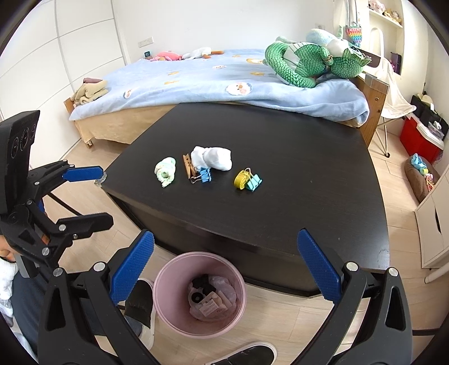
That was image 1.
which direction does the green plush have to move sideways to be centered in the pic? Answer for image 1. left
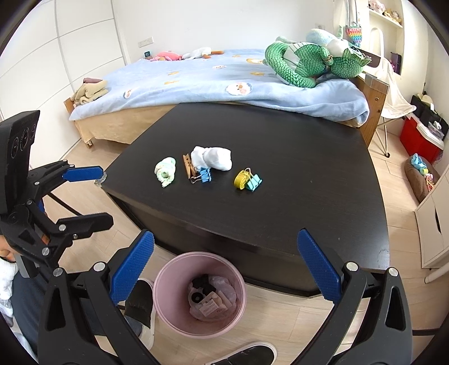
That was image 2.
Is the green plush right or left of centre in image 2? right
